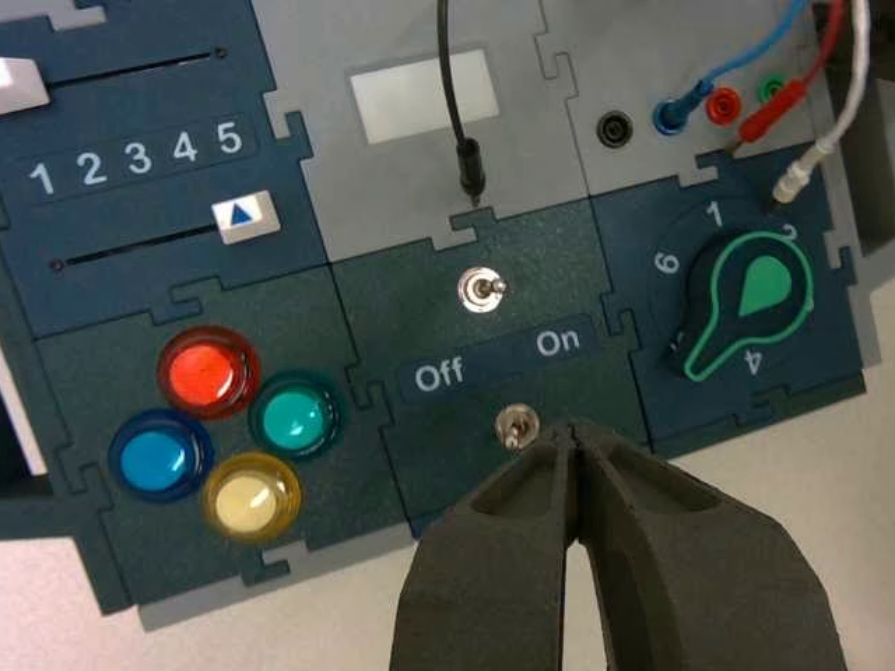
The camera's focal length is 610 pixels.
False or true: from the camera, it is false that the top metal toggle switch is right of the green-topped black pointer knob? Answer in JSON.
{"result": "true"}
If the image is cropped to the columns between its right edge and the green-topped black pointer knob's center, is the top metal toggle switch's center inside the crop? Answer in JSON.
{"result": "no"}
